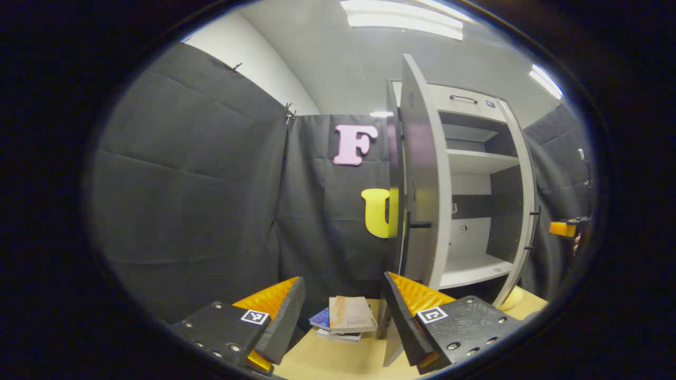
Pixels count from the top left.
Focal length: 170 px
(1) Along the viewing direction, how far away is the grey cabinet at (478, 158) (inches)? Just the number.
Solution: 17.3
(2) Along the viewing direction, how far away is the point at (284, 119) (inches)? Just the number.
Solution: 48.2
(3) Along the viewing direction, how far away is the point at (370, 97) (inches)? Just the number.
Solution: 98.4
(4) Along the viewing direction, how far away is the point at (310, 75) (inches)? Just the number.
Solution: 78.4
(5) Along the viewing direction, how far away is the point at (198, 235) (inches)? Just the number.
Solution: 20.8
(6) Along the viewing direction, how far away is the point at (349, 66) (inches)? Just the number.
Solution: 69.7
